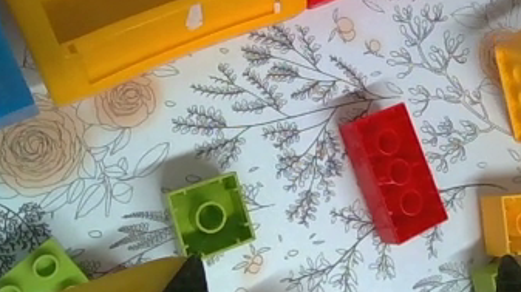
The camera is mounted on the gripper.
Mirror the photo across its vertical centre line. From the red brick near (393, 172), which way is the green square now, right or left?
right
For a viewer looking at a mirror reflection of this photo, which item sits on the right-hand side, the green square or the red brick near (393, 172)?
the green square
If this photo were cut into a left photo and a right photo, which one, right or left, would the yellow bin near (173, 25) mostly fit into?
left
